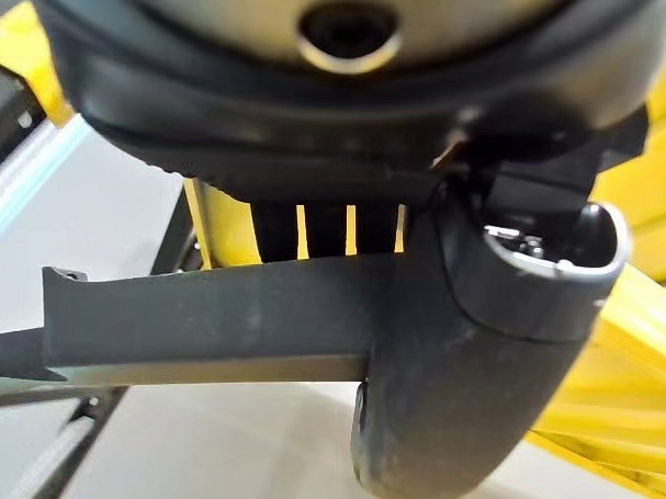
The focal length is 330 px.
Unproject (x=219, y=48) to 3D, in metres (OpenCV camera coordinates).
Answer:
(-0.017, -0.031, 0.053)

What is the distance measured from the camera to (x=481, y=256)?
61 mm

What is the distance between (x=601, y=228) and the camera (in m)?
0.060

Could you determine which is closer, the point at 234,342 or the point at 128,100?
the point at 128,100

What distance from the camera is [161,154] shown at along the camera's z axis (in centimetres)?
6.9

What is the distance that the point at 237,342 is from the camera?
93 mm

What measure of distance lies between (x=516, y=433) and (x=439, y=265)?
1.71 inches

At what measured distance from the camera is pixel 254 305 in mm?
93

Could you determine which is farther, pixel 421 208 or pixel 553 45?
pixel 421 208

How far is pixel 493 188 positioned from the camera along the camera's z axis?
0.198ft

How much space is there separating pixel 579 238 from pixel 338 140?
4.9cm

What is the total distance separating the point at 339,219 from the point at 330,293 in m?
0.024

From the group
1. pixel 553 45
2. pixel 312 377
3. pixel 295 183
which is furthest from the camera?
pixel 312 377

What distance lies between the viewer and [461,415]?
0.236 ft

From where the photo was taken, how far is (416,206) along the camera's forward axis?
0.242 feet

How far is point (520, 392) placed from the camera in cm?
6.7

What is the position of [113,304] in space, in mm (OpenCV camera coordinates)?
(-66, 17, 104)

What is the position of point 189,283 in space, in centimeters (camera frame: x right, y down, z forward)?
(-4.2, 1.0, 9.9)

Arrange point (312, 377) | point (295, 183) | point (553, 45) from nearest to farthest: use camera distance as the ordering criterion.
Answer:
point (553, 45)
point (295, 183)
point (312, 377)
